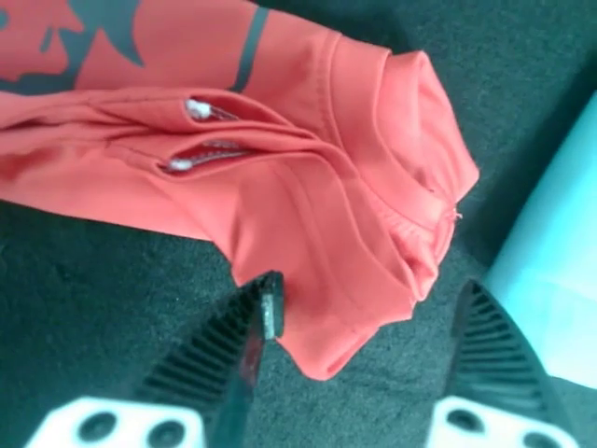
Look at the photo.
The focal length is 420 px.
Along the viewing direction, how far away is the spot at pixel x=117, y=337? (in centimetres)
Answer: It's 19.1 centimetres away.
Along the viewing direction, how far away is the spot at pixel x=200, y=279? (in centimetres)
Answer: It's 18.6 centimetres away.
Along the viewing direction, how far away is the spot at pixel x=542, y=97? (in centimetres)
Answer: It's 17.5 centimetres away.
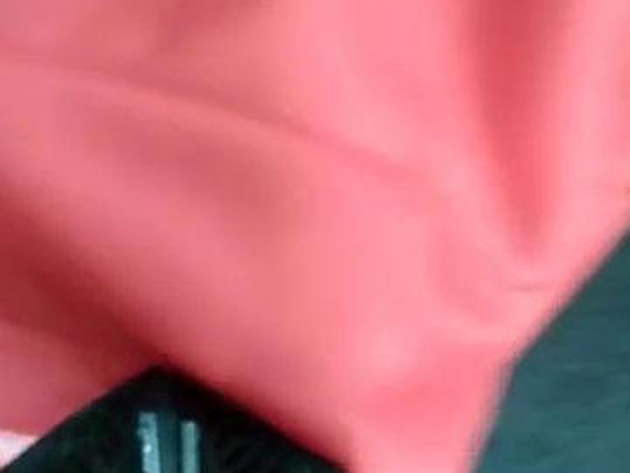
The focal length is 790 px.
Along the viewing direction, how far away is the spot at pixel x=51, y=376? (in centimetres)
Answer: It's 12.8 centimetres away.
Along the viewing direction, how far away is the spot at pixel x=238, y=421? (in centimetres)
Answer: It's 11.3 centimetres away.
Along the viewing direction, how far away is the spot at pixel x=468, y=60? (in centimetres)
Answer: It's 13.9 centimetres away.
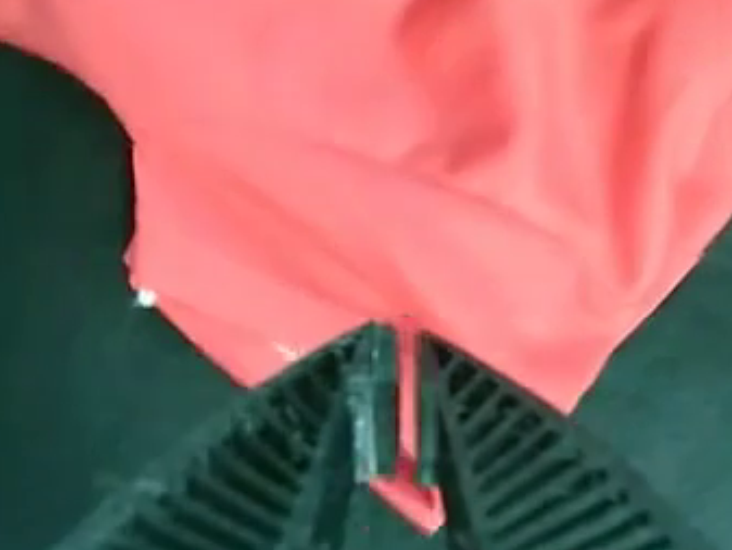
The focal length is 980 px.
Along the viewing direction, how far away is the spot at pixel x=294, y=109? (in centimetres)
Answer: It's 24.4 centimetres away.
Along the viewing direction, how far away is the spot at pixel x=383, y=533? (in centimetres)
Answer: It's 28.8 centimetres away.
Along the viewing direction, how far away is the spot at pixel x=153, y=285? (in centimetres)
Answer: It's 26.9 centimetres away.
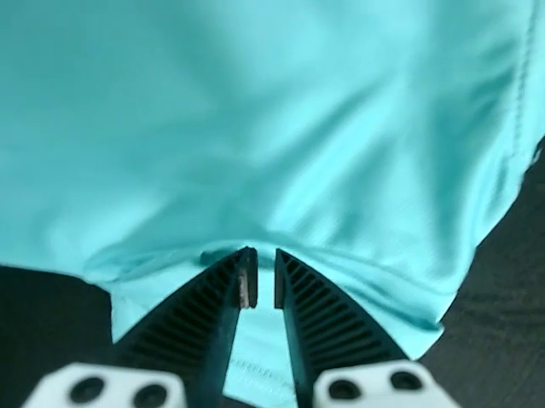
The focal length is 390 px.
Along the viewing direction, how far away is the spot at pixel x=478, y=318? (in centimetres)
Answer: It's 18.0 centimetres away.
Along the viewing direction, how far away is the spot at pixel x=508, y=288? (in centimetres)
Answer: It's 17.7 centimetres away.
Along the viewing direction, how far away is the spot at pixel x=492, y=48? (in centimetres)
Answer: It's 14.5 centimetres away.
